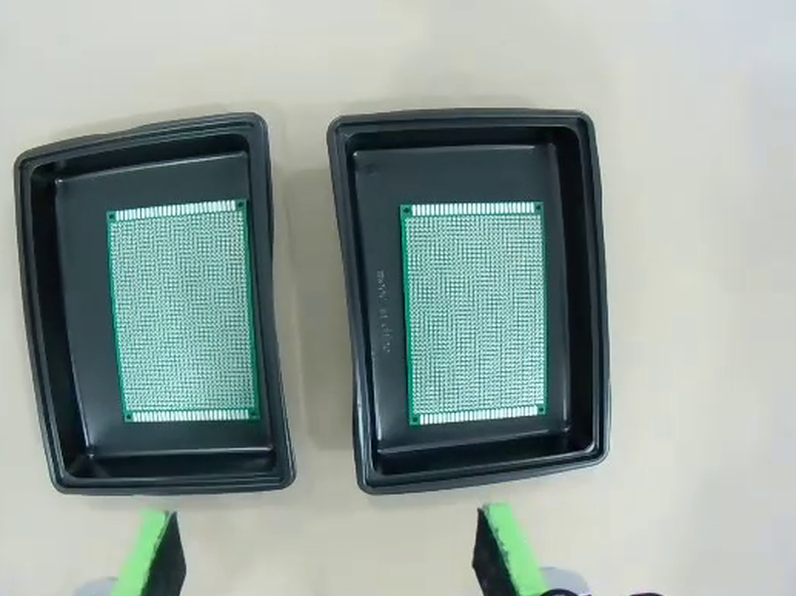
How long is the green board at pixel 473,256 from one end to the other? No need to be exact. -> 12 centimeters
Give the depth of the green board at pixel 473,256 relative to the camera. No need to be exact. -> 29 centimeters
